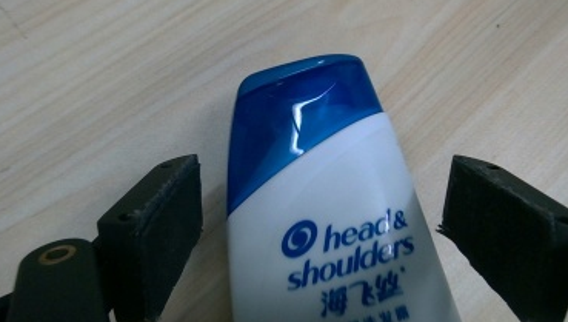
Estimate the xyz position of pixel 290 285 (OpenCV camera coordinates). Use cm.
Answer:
(0.2, 3.0, 8.1)

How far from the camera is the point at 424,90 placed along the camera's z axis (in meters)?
0.131

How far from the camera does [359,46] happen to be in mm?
133

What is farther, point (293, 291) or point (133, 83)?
point (133, 83)

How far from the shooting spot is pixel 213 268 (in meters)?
0.112

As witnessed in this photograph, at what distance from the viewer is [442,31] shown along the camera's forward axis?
0.137 m

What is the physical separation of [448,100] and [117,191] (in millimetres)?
128

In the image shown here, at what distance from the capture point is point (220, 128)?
12.2cm

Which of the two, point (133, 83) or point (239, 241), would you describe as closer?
point (239, 241)

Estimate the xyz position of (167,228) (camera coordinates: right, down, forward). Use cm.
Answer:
(-2.5, 1.5, 7.3)

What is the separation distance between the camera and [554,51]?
0.140 meters

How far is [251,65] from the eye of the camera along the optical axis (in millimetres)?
128

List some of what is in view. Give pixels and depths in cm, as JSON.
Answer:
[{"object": "bottle", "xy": [330, 245], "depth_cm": 8.1}]

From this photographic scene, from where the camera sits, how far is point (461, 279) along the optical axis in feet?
0.385

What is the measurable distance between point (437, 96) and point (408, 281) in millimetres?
81

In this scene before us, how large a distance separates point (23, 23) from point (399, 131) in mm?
146

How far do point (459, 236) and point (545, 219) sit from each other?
0.027 m

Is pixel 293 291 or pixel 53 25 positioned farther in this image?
pixel 53 25
